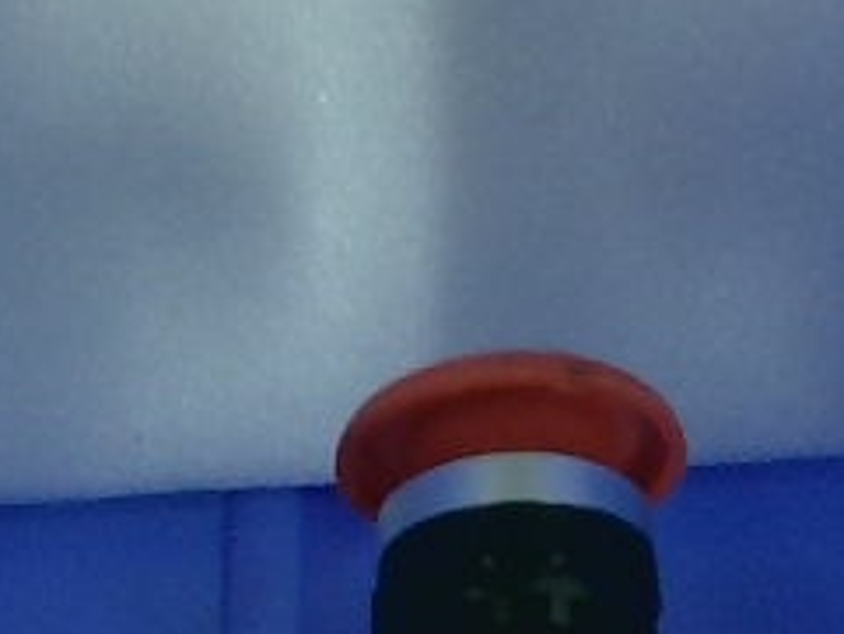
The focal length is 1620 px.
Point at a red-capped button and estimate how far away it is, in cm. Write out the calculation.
Position in the image: (495, 401)
Edges: (342, 440), (678, 419)
Size in pixels = sqrt((678 - 342)^2 + (440 - 419)^2) = 337 px
True size: about 3.5 cm
Distance = focal length * true size / size in pixels = 1620 * 3.5 / 337 = 16.8 cm
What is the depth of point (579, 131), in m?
0.242
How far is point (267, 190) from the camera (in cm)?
24.2
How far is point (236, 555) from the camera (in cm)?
25.1
